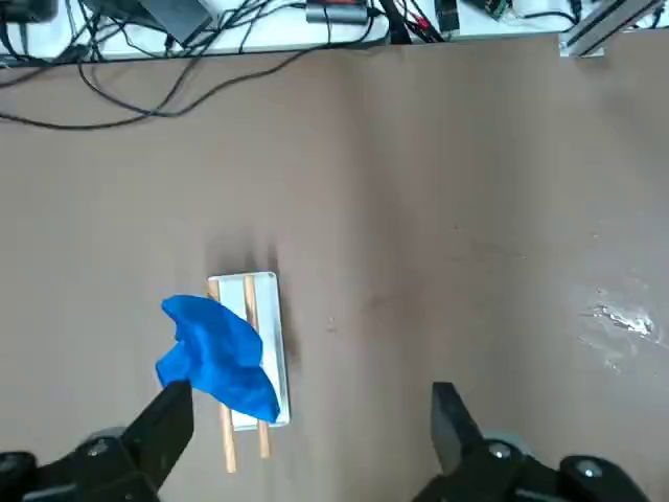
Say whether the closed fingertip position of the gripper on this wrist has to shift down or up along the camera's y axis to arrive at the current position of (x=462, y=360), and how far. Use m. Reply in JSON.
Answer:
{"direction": "down", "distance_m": 0.116}

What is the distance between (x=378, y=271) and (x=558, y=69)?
44.5 cm

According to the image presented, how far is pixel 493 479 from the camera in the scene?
85 mm

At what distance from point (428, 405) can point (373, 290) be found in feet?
0.67

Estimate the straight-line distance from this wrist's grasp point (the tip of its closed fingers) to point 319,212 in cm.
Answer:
49.8

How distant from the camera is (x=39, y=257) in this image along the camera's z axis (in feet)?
2.02

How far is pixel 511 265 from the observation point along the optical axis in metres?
0.66

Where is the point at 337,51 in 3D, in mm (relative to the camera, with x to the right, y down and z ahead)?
(1, -326, 641)

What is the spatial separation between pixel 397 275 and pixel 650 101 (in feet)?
1.68

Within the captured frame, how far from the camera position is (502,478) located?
0.280ft

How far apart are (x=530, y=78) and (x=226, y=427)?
0.70m

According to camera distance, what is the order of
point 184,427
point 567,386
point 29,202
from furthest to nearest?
point 567,386
point 29,202
point 184,427

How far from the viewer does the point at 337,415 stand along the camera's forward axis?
25.22 inches

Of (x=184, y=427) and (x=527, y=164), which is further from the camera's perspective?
(x=527, y=164)

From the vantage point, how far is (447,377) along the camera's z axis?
64.9 centimetres

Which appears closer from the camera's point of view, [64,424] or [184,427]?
[184,427]

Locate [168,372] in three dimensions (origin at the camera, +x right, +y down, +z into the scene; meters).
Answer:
(-0.189, 0.131, 0.457)

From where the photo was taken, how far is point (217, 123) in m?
0.63

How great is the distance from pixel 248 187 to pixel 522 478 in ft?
1.95

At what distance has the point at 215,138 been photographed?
631mm

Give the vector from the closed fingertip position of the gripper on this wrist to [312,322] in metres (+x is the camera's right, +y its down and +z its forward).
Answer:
(-0.030, 0.053, 0.483)

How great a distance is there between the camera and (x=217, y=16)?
0.63 meters

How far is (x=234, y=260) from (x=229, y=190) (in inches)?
4.31

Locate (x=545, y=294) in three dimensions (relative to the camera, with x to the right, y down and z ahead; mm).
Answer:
(340, 61, 658)

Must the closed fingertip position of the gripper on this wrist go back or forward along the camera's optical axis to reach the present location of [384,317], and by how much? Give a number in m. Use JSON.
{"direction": "forward", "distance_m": 0.488}

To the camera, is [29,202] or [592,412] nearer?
[29,202]

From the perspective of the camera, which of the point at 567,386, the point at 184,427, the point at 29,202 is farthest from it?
the point at 567,386
